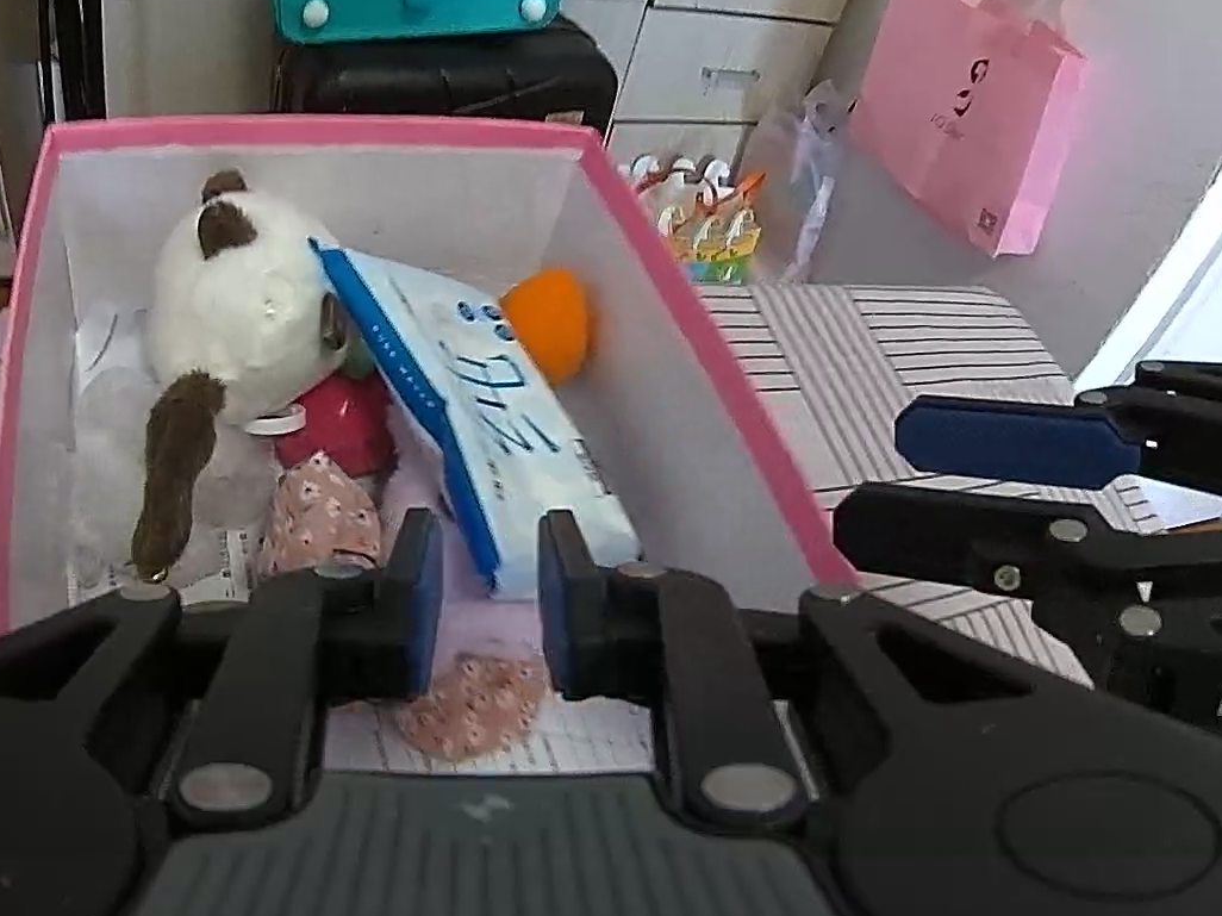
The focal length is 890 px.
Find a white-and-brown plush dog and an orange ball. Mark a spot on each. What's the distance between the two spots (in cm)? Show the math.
White-and-brown plush dog: pixel (248, 317), depth ≈ 26.1 cm
Orange ball: pixel (546, 306), depth ≈ 32.2 cm
Gap across the image ≈ 9.3 cm
Depth gap = 32.2 − 26.1 = 6.1 cm
Total distance = √(gap across the image² + depth gap²) = √(9.3² + 6.1²) = 11.1 cm
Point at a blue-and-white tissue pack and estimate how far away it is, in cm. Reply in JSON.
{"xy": [393, 301], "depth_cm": 26.9}
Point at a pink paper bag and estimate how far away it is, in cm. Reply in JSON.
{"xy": [968, 92], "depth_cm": 92.7}
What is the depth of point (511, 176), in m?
0.338
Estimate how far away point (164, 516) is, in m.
0.232
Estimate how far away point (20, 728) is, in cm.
6.2
